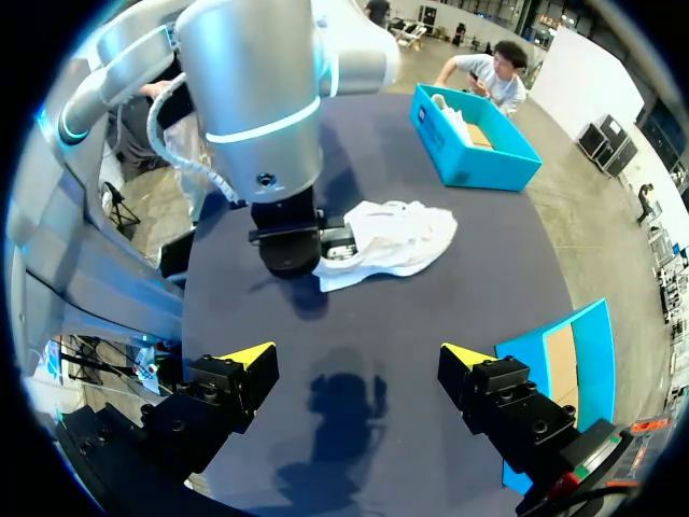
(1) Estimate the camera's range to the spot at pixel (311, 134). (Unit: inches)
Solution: The camera is 6.2 in from the spot at pixel (311, 134).
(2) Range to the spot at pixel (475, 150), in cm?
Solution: Looks like 42.2 cm.
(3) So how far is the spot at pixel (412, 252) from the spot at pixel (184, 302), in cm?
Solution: About 49.0 cm apart.
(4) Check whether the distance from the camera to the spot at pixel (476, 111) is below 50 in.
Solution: Yes.
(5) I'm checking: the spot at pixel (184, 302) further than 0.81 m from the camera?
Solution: No.
